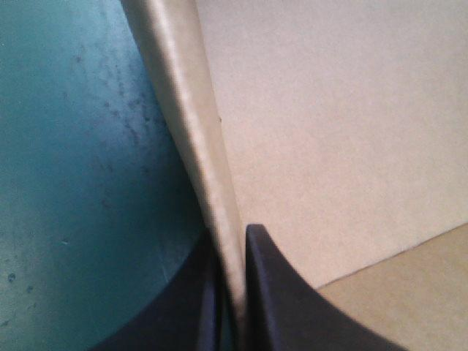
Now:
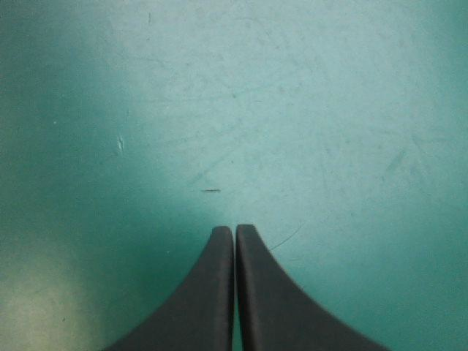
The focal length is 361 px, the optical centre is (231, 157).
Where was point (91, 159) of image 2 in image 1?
out of view
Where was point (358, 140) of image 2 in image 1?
out of view
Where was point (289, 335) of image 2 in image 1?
on the gripper
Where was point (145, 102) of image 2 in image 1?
out of view
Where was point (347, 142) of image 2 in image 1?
out of view
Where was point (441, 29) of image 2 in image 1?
out of view
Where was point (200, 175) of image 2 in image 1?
out of view
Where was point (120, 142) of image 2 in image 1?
out of view
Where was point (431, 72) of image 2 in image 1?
out of view
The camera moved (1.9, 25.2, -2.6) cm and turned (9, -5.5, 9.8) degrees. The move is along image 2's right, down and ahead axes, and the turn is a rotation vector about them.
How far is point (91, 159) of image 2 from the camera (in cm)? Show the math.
In image 1: out of view, so can't triangulate
Estimated depth ≈ 17.7 cm
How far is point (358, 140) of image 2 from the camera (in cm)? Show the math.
In image 1: out of view, so can't triangulate
Estimated depth ≈ 19.5 cm
